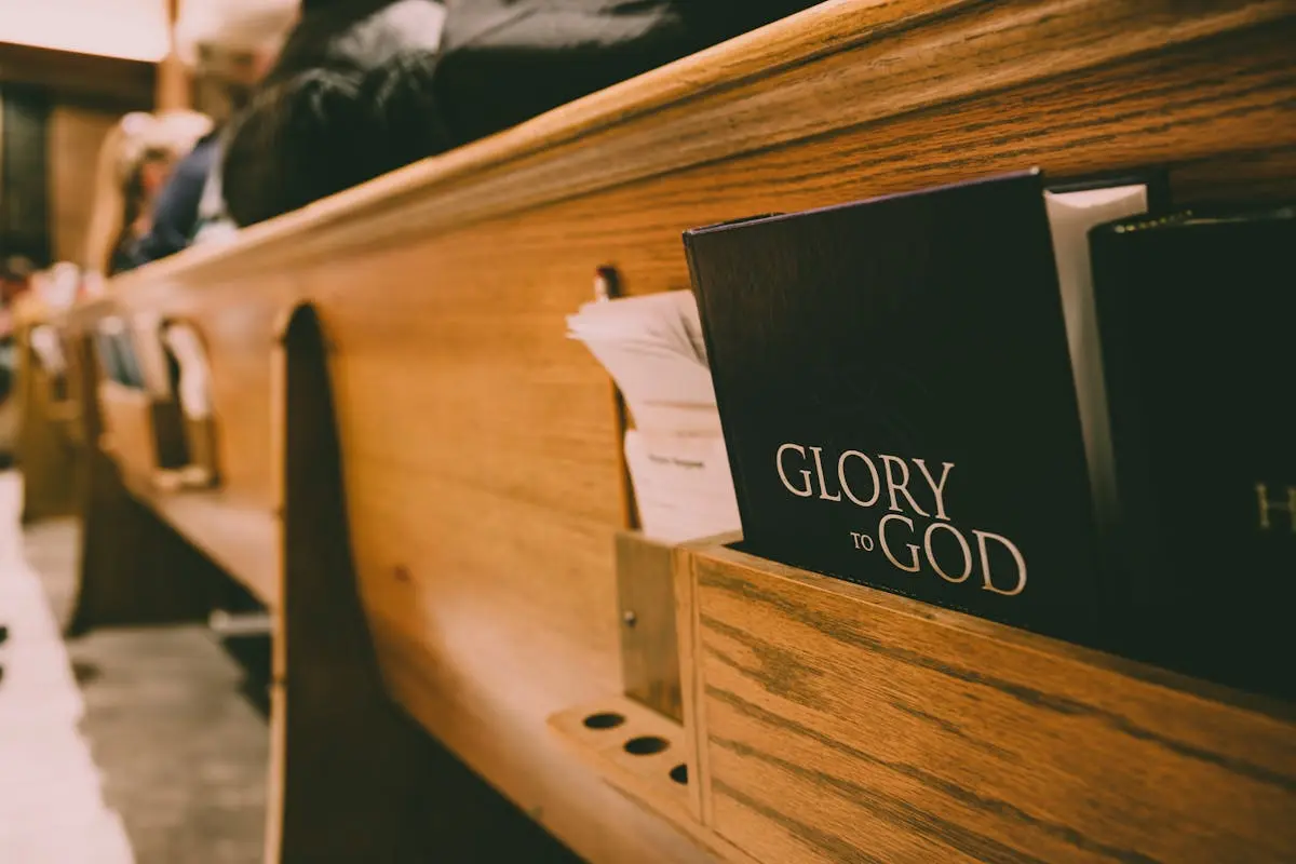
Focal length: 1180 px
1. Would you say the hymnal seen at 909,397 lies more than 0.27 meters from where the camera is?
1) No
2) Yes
2
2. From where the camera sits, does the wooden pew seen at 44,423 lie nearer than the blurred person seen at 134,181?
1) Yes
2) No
2
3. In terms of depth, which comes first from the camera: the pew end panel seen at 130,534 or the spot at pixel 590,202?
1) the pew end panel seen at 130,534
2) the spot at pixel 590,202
2
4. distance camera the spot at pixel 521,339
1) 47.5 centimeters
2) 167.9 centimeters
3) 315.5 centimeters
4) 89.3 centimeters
4
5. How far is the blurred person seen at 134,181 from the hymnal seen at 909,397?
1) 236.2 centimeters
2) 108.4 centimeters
1
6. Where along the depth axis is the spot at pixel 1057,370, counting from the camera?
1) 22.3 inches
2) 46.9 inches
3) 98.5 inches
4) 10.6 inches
1
